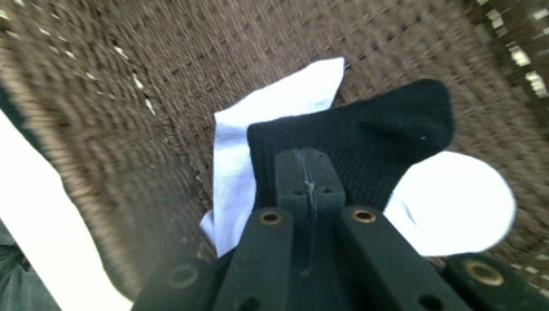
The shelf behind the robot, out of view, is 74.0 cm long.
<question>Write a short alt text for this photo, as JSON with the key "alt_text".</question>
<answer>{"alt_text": "A black robot gripper reaching over black and white socks or cloth in a brown woven basket"}</answer>
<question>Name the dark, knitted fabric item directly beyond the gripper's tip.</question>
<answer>A black sock</answer>
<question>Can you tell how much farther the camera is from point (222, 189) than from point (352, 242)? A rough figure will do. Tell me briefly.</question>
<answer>About 126 millimetres further away.</answer>
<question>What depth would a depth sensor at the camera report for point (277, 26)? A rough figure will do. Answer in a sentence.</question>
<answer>It's roughly 218 millimetres from the lens.</answer>
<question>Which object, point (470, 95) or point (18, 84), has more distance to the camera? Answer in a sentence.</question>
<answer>My answer is point (470, 95).</answer>
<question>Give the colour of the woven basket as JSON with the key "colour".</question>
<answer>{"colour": "brown"}</answer>
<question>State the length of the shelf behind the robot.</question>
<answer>The shelf behind the robot is 74.0 cm long.</answer>
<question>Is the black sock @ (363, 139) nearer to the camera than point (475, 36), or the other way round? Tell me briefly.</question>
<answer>Should be the black sock @ (363, 139).</answer>
